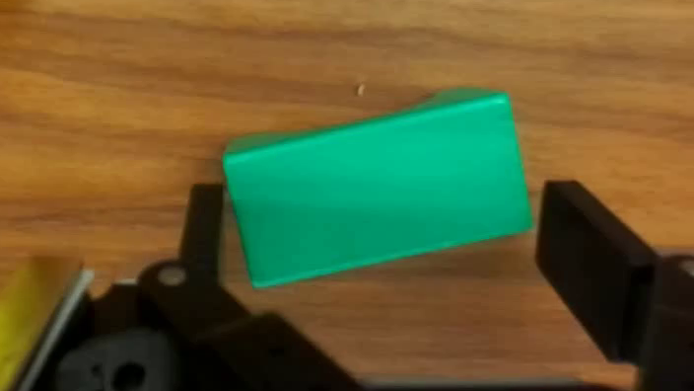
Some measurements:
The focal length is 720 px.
Input: Point to a green block.
Output: (382, 196)
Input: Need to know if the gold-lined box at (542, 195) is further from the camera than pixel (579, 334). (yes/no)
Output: Not in frame.
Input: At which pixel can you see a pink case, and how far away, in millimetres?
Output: Not in the image.
Input: I'm checking: pixel (17, 317) further than 160 millimeters from the camera? (yes/no)
Output: No.
